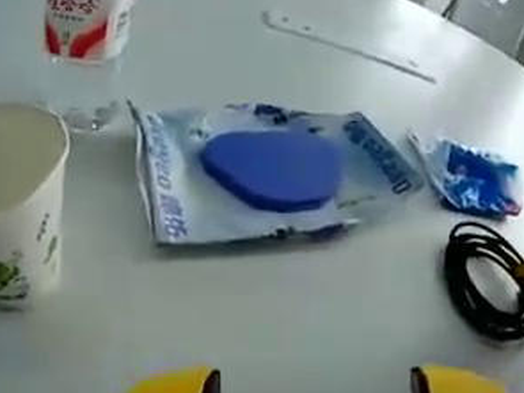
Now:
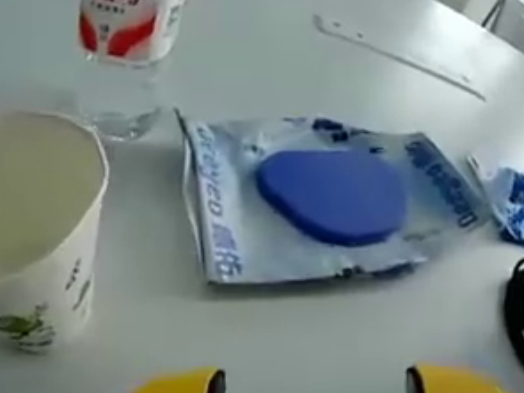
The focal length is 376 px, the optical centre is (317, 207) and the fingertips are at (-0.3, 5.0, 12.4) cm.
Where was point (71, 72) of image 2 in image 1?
[39, 72]
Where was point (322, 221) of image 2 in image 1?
[261, 191]
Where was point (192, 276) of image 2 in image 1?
[144, 239]
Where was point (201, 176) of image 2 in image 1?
[151, 156]
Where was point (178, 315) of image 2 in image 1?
[134, 274]
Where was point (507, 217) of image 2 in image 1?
[446, 187]
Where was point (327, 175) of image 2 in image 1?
[267, 152]
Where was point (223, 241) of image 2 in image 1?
[170, 209]
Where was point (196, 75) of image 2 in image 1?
[153, 68]
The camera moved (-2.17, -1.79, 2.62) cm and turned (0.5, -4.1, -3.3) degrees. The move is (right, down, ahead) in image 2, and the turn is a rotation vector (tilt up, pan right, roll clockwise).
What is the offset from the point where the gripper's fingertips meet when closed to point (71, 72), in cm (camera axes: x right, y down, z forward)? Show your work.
In image 1: (39, 72)
Lens distortion: too large to triangulate
Depth ≈ 22.0 cm
Right of the camera ≈ -18.0 cm
Down from the camera ≈ -9.9 cm
Offset = (right, down, depth) - fingertips = (-18.0, -9.9, 22.0) - (-0.3, 5.0, 12.4) = (-17.7, -14.9, 9.6) cm
Between the fingers? no
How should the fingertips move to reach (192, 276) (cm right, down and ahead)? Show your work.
In image 1: (144, 239)
Lens distortion: noticeable, but triangulation still works here
Without the rotation = (144, 239) rotated by (-0.5, 4.1, 3.3) degrees = (174, 232)
Disparity in y = 232 - 276 = -44 px
Pixels from centre = 232 - 207 = 25 px
Depth = (focal length * move down - pixels from centre * move ahead) / disparity = (376 * (-1.79) - 25 * 2.62) / (-44) = (-673.04 - 65.5) / (-44) = -738.54 / (-44) = 16.8 cm
Right of the camera ≈ -5.9 cm
Down from the camera ≈ 3.3 cm
Offset = (right, down, depth) - fingertips = (-5.9, 3.3, 16.8) - (-0.3, 5.0, 12.4) = (-5.6, -1.7, 4.4) cm
Between the fingers? no
